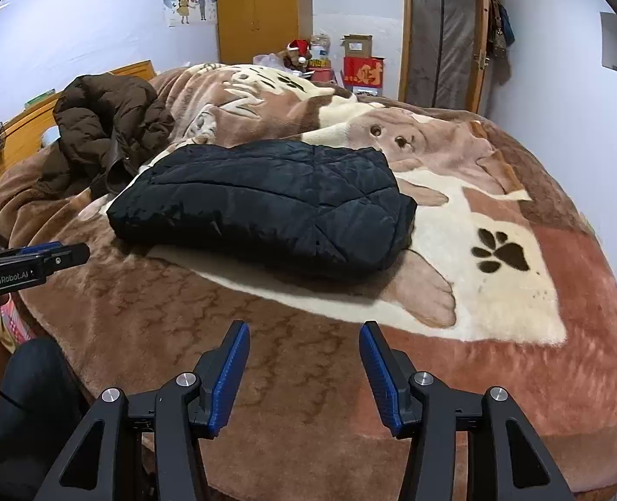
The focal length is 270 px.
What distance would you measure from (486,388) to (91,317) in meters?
0.533

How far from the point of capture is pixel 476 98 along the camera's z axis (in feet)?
5.215

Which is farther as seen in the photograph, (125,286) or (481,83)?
(481,83)

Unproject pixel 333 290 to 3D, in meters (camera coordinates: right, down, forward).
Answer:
(0.034, 0.053, 0.356)

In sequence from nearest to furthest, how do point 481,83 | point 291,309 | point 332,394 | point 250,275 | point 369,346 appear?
point 369,346 < point 332,394 < point 291,309 < point 250,275 < point 481,83

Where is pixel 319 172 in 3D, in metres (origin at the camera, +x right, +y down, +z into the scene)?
(0.017, -0.113, 0.374)

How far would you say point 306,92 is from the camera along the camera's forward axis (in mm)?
765

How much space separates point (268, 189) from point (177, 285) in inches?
7.60

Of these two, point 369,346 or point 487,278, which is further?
point 487,278

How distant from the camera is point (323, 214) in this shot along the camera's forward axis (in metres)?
0.338

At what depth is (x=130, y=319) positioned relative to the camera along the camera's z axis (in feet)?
0.974

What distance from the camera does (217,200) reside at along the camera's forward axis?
0.347 metres

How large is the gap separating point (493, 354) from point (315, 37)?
2.873 metres

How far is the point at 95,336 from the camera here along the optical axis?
263mm

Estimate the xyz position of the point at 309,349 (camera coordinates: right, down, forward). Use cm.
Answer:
(0.2, 11.1, 28.6)

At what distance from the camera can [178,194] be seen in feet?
1.206

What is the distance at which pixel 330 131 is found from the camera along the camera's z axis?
66.6 centimetres

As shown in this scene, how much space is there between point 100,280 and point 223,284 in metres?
0.219

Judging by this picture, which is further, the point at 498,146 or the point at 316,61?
the point at 316,61

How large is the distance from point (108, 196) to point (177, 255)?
0.382 meters

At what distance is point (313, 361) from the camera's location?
0.275 meters

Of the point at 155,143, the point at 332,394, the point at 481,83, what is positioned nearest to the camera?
the point at 332,394

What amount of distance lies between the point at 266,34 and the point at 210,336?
2.529 m
